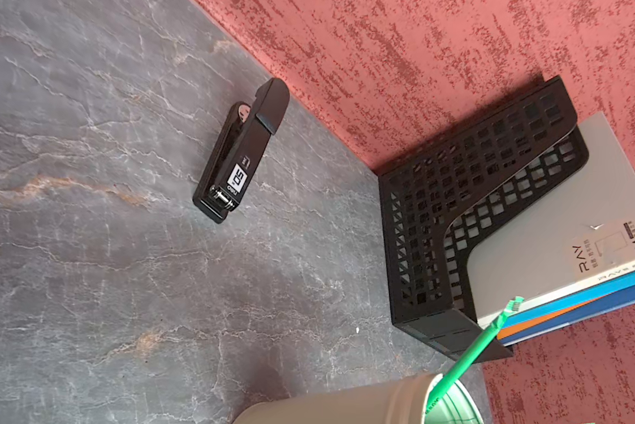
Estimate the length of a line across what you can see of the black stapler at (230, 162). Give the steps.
Actual size ≈ 14.6 cm
Endpoints: (205, 213), (274, 78)
Size in pixels = sqrt((274 - 205)^2 + (213 - 78)^2) = 152 px
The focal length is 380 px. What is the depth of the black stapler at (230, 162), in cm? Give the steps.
Depth = focal length * actual size / size in pixels = 380 * 14.6 / 152 = 36.5 cm
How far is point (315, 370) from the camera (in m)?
0.384
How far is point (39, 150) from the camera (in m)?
0.243
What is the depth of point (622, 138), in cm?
64.1
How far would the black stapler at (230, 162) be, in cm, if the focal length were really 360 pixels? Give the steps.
Depth = focal length * actual size / size in pixels = 360 * 14.6 / 152 = 34.6 cm
